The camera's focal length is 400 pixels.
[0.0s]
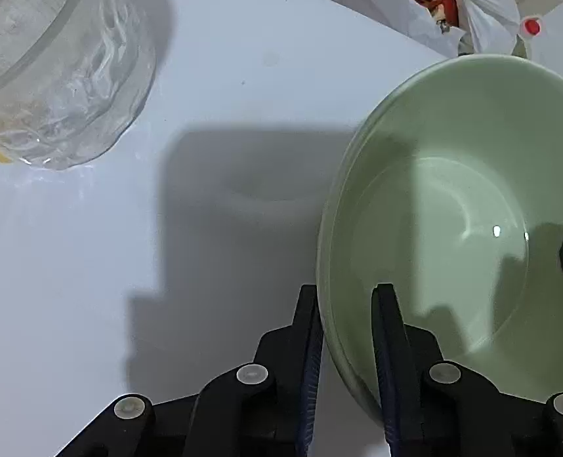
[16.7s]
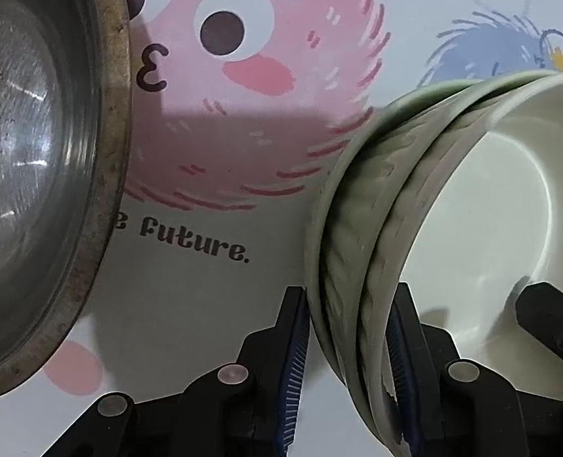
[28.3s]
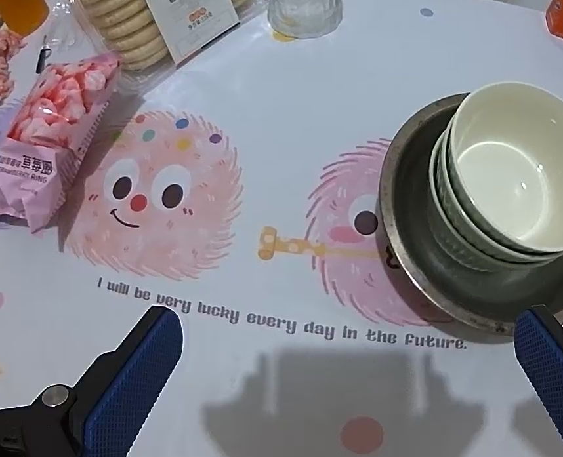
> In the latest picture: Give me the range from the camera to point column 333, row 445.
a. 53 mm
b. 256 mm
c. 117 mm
b. 256 mm
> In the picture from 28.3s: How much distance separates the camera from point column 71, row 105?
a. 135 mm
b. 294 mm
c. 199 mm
b. 294 mm
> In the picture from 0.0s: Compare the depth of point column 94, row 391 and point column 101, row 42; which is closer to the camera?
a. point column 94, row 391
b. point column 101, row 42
b. point column 101, row 42
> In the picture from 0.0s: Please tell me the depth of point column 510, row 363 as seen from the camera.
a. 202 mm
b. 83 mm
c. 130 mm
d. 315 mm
c. 130 mm
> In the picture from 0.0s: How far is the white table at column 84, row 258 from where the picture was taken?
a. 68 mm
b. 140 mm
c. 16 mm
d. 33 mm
b. 140 mm
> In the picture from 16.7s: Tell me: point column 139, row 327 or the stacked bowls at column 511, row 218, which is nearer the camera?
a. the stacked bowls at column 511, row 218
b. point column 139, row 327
a. the stacked bowls at column 511, row 218
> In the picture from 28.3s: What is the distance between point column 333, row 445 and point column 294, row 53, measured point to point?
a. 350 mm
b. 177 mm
a. 350 mm
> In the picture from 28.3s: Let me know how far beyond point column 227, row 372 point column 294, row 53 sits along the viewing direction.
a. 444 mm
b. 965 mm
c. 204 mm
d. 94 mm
d. 94 mm
